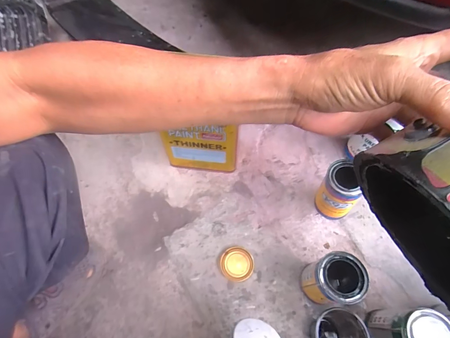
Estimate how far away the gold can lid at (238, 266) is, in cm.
54.1
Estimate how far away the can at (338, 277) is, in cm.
46.7
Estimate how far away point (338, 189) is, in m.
0.506
